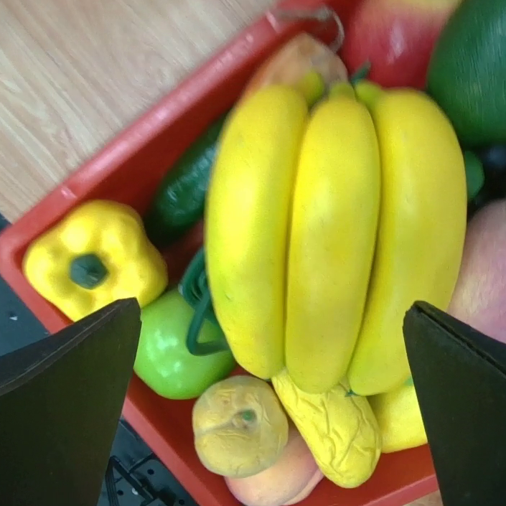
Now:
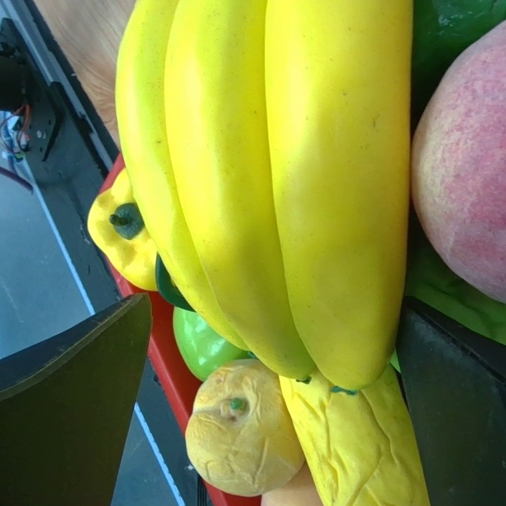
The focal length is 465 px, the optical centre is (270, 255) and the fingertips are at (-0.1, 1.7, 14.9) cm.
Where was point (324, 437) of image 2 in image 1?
[325, 422]
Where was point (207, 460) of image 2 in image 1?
[241, 463]
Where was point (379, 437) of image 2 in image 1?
[357, 412]
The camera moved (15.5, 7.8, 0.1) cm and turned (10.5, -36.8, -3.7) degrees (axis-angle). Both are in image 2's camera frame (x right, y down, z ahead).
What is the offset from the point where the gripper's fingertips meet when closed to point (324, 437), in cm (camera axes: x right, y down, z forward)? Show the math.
Match in image 1: (325, 422)
Lens distortion: small
With the camera's turn undone = (325, 422) rotated by (-10.5, 36.8, 3.7) degrees = (722, 637)
Shift in x = 722 - 324 = 398 px
Pixels from centre = 722 - 270 = 452 px
Depth = (focal length * move right - pixels from centre * move ahead) / shift = (465 * 15.5 - 452 * 0.1) / 398 = (7207.5 - 45.2) / 398 = 7162.3 / 398 = 18.0 cm
Right of the camera = (x - centre x) * depth / focal length = (324 - 270) * 18.0 / 465 = 2.1 cm
Down from the camera = (y - centre y) * depth / focal length = (437 - 255) * 18.0 / 465 = 7.0 cm
From the fingertips = (right, down, depth) - fingertips = (2.1, 7.0, 18.0) - (-0.1, 1.7, 14.9) = (2.2, 5.3, 3.1) cm
Between the fingers? no
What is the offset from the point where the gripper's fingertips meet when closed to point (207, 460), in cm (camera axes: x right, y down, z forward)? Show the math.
Match in image 1: (241, 463)
Lens distortion: small
With the camera's turn undone = (241, 463) rotated by (-10.5, 36.8, 3.7) degrees = (570, 642)
Shift in x = 570 - 207 = 363 px
Pixels from centre = 570 - 270 = 300 px
Depth = (focal length * move right - pixels from centre * move ahead) / shift = (465 * 15.5 - 300 * 0.1) / 363 = (7207.5 - 30) / 363 = 7177.5 / 363 = 19.8 cm
Right of the camera = (x - centre x) * depth / focal length = (207 - 270) * 19.8 / 465 = -2.7 cm
Down from the camera = (y - centre y) * depth / focal length = (460 - 255) * 19.8 / 465 = 8.7 cm
From the fingertips = (right, down, depth) - fingertips = (-2.7, 8.7, 19.8) - (-0.1, 1.7, 14.9) = (-2.6, 7.0, 4.9) cm
Between the fingers? no
